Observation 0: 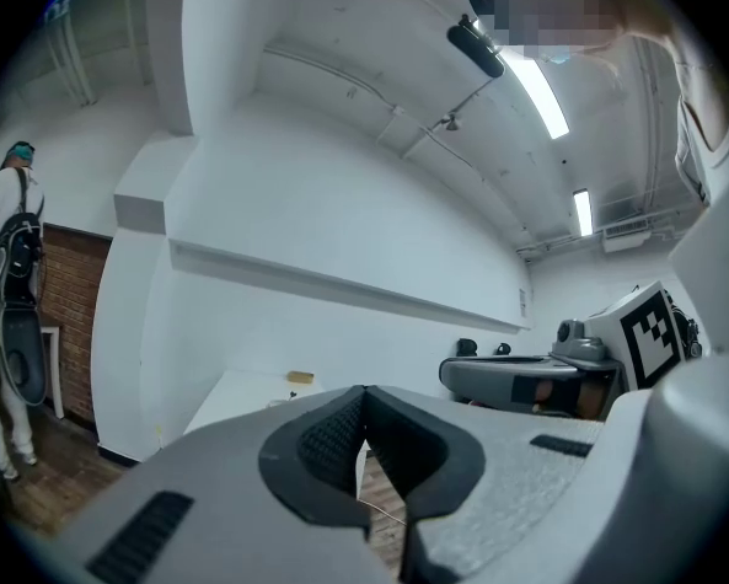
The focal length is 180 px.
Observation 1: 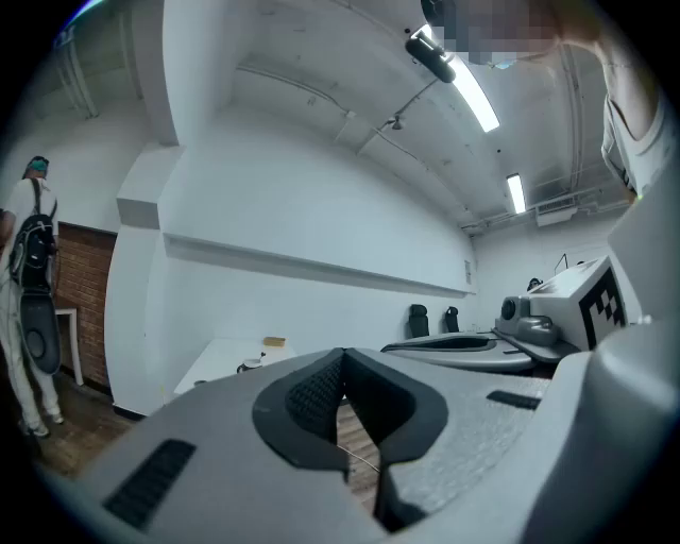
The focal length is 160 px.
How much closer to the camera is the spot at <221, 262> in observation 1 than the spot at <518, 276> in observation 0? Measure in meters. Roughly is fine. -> 2.0 m
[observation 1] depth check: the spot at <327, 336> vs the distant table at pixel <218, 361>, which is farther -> the spot at <327, 336>
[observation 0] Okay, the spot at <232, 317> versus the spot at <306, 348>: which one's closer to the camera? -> the spot at <232, 317>
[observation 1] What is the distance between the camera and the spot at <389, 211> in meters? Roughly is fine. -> about 2.0 m
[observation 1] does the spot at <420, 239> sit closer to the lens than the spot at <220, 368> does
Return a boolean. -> false
